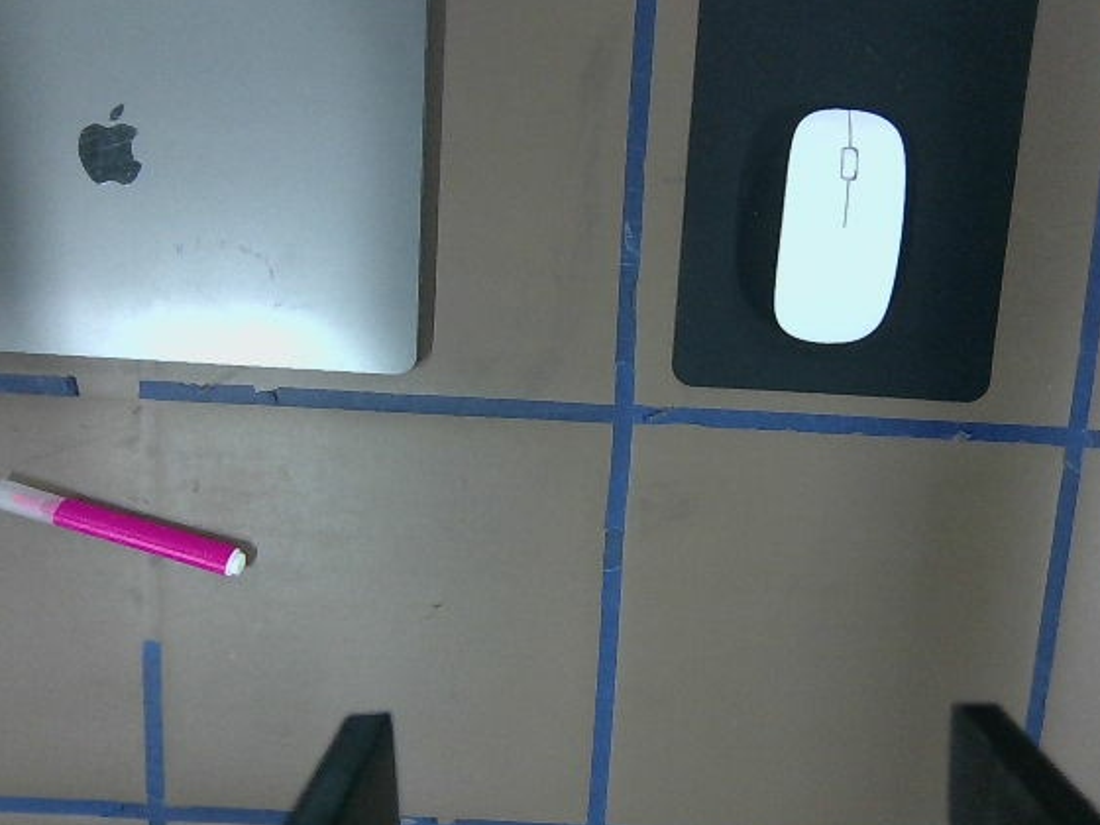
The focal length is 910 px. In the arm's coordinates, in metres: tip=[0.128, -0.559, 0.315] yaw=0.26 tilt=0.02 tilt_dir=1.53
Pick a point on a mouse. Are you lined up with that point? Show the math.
Mouse: at (845, 160)
Going straight down, the gripper lands at: (620, 454)
Gap right in the picture ≈ 0.109 m
Gap up in the picture ≈ 0.145 m
Picture right, in the arm's axes = (cos(yaw), sin(yaw)) = (cos(0.26), sin(0.26)) = (0.966, 0.257)
Picture up, in the arm's axes = (-sin(yaw), cos(yaw)) = (-0.257, 0.966)
Move = gap right × picture right + gap up × picture up = 0.109 × (0.966, 0.257) + 0.145 × (-0.257, 0.966) = (0.068, 0.168) m
Target = tip + move = (0.128, -0.559) + (0.068, 0.168) = (0.196, -0.391) m
Length of the move = √(0.068² + 0.168²) = 0.181 m
Lined up (within 0.02 m)? 0.181 ≥ 0.02, so no
